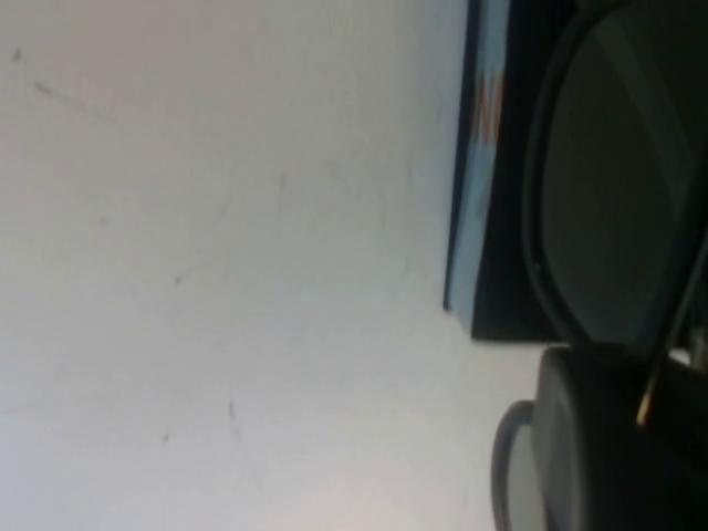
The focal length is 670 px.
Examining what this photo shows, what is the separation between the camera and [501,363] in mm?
240

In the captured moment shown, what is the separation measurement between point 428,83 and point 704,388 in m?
0.14

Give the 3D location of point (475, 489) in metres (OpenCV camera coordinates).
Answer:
(0.046, 0.078, 0.250)

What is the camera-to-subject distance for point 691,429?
9.1cm

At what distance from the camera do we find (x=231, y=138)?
0.21m

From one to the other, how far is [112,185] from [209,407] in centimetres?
8.2

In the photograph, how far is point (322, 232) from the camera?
0.22 m

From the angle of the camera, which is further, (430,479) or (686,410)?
(430,479)

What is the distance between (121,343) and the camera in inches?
8.94

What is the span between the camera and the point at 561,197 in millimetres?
192

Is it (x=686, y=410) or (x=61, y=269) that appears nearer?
(x=686, y=410)

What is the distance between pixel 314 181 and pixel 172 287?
59 mm

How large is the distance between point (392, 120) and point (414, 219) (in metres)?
0.03

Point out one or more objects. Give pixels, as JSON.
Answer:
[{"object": "lens", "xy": [620, 199]}]

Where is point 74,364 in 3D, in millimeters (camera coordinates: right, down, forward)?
(-93, 29, 228)

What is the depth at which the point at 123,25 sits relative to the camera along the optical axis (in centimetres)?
20.6

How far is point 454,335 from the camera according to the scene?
236 mm

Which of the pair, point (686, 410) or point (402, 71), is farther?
point (402, 71)
